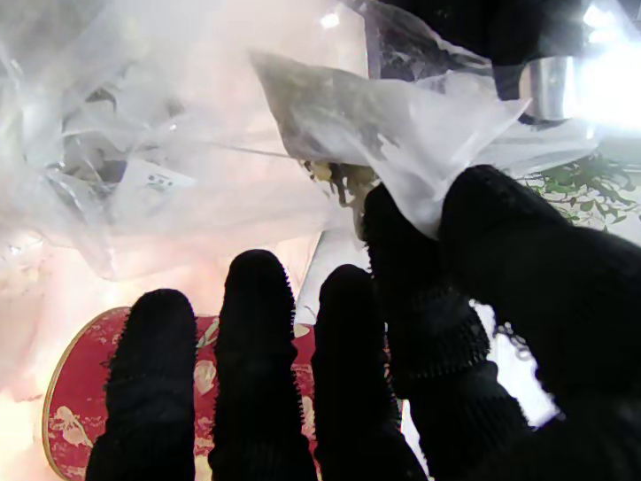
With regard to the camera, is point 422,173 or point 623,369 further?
point 422,173

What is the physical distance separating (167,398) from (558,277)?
0.288ft

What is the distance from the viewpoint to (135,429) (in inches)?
4.20

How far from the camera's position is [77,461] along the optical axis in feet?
0.857

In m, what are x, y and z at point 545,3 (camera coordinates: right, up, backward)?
(0.052, 0.055, -0.109)

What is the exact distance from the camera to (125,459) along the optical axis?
103 millimetres

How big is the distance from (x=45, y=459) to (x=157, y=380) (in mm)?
210

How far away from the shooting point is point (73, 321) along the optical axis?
0.287 m

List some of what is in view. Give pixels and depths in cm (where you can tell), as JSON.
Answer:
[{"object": "red box", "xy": [78, 396], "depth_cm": 25.9}, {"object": "translucent tea bag", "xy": [385, 122]}]

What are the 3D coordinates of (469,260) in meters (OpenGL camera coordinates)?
(0.026, -0.004, -0.083)

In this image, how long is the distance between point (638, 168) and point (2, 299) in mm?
828

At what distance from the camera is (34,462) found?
262 millimetres

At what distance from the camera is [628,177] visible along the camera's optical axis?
0.722 metres

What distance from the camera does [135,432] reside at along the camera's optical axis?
0.106 meters

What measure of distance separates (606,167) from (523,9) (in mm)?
762

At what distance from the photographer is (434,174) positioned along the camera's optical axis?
0.315 feet
